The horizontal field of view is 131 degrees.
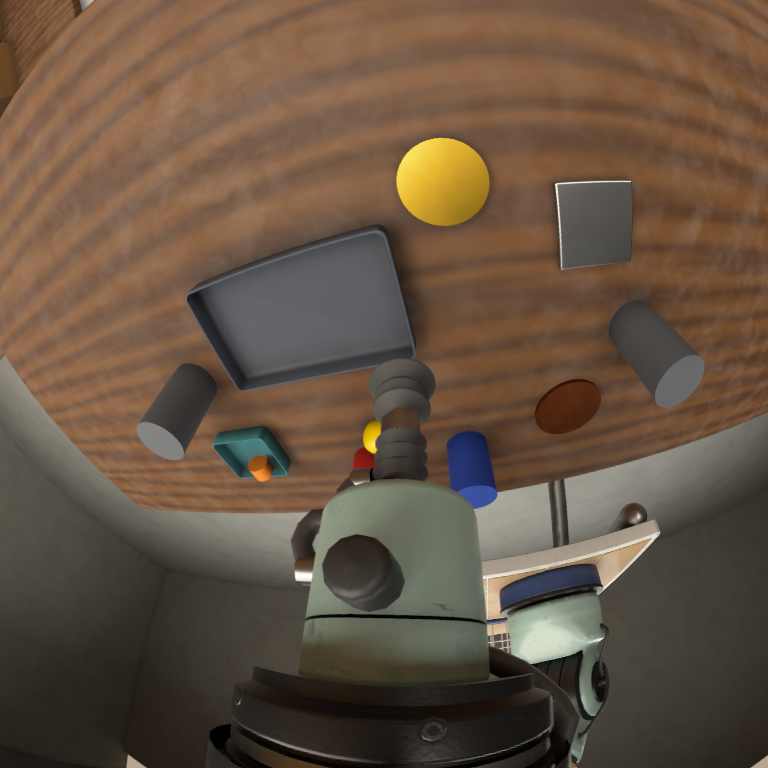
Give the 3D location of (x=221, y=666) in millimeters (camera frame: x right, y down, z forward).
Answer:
(-2159, 3754, 2969)

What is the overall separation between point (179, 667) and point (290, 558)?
119.65 inches

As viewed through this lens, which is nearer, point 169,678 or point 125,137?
point 125,137

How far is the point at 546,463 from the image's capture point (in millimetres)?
498

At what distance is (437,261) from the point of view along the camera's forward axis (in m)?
0.30

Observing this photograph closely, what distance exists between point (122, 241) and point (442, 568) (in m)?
0.44

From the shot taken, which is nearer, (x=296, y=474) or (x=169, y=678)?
(x=296, y=474)

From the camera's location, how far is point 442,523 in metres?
0.06

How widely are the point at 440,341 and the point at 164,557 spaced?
5.52 m

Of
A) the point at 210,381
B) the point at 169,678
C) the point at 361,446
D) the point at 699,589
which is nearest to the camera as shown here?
the point at 210,381

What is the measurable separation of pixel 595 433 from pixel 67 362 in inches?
35.24

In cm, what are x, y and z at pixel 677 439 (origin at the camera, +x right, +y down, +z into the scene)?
(55.7, 10.5, 46.0)

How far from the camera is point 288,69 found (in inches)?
7.33

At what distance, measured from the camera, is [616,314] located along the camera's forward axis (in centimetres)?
31.7

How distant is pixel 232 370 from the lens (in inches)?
14.75

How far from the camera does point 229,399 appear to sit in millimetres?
434

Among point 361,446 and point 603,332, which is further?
point 361,446

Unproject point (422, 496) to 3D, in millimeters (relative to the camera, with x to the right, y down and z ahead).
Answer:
(8, 23, 67)

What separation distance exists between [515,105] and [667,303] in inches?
11.47

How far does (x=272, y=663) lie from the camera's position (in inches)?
117.60

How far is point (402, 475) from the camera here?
0.278ft

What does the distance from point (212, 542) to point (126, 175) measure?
3.66 m

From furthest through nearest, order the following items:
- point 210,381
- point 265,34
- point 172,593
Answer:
point 172,593 > point 210,381 > point 265,34
